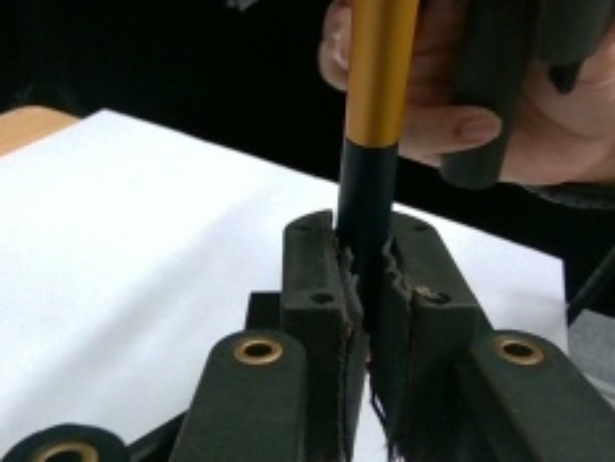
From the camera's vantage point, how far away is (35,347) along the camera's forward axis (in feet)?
1.090

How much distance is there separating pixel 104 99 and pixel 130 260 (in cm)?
112.2

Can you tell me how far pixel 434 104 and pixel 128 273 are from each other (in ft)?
0.875

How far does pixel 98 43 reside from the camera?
1341mm

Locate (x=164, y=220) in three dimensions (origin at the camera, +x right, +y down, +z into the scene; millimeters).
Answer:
(-117, -9, 470)

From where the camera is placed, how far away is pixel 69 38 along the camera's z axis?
4.487 feet

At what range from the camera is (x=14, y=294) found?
0.365 meters

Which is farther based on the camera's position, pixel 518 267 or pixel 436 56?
pixel 518 267

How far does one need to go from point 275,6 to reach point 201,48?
0.693 ft

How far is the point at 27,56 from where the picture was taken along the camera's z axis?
139.8 centimetres

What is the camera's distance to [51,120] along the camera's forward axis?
2.060 ft

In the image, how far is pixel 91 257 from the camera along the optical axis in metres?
0.413

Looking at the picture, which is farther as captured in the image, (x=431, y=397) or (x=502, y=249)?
(x=502, y=249)

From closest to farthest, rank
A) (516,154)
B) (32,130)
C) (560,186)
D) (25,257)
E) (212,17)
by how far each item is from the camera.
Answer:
(516,154)
(560,186)
(25,257)
(32,130)
(212,17)

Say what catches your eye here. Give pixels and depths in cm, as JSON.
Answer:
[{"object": "stick", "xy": [381, 59], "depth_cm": 7.5}]

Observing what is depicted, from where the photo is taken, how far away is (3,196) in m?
0.457

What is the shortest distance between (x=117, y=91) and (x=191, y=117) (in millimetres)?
229

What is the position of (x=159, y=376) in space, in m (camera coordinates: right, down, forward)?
(-0.086, 0.085, 0.332)
